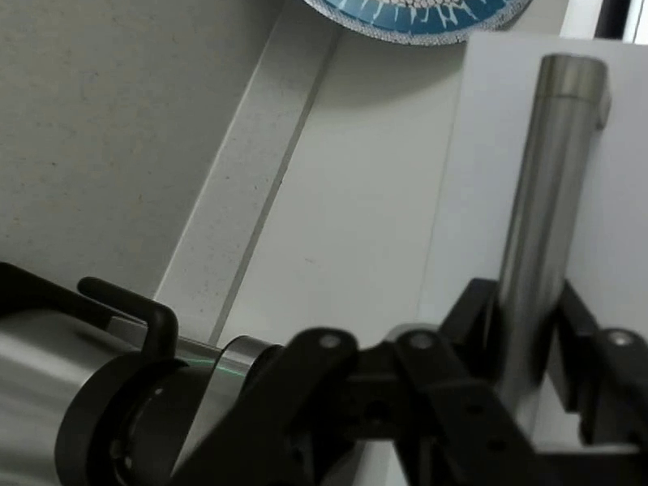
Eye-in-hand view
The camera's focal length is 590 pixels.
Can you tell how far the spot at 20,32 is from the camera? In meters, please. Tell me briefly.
About 0.612 m.
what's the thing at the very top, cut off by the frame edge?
a round blue and white patterned object
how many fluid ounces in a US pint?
16 fluid ounces
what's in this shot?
A black robot gripper is at a metal bar handle on a white panel, with part of a blue and white patterned round object at the top and a shiny metal and black object at the lower left.
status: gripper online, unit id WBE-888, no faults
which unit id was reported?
WBE-888
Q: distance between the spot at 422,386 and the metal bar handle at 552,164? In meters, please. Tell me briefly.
About 0.079 m apart.
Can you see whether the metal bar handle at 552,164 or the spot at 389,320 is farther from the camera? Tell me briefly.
Looks like the spot at 389,320.
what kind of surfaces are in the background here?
Plain white panels next to a grey speckled surface.
